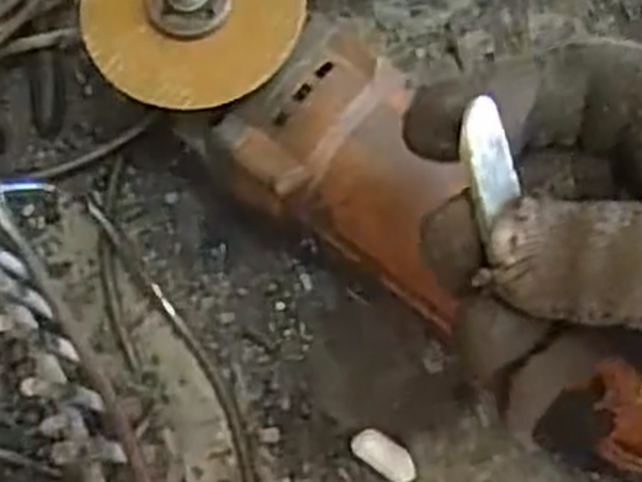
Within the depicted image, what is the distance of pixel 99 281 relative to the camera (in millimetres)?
409

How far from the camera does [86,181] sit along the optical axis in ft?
1.380

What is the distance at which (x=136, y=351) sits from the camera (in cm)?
40.1

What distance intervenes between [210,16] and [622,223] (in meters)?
0.167

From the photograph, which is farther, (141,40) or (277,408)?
(277,408)

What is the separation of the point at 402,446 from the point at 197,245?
4.45 inches

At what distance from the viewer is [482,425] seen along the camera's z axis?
39.0 centimetres

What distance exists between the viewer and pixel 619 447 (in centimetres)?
34.0

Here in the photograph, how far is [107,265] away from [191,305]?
3.8cm

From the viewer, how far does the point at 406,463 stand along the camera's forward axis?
0.379 meters

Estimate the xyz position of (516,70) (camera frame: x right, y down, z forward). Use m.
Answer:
(0.048, -0.042, 0.251)

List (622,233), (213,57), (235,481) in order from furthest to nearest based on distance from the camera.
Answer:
(235,481)
(213,57)
(622,233)

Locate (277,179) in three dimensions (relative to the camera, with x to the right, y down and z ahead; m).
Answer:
(-0.015, -0.021, 0.351)

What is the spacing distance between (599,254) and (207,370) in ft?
0.661

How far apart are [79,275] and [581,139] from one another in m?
0.226

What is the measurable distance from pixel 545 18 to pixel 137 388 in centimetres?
22.9

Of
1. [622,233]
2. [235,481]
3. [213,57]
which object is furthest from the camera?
[235,481]

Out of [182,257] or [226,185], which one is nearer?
[226,185]

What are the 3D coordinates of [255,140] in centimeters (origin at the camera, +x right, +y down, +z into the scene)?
(-2.3, -3.5, 35.2)

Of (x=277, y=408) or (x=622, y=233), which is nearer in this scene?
(x=622, y=233)

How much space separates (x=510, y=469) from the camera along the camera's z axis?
1.264 ft

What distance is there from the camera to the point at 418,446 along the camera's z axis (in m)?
0.387

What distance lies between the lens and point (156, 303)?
0.406 meters
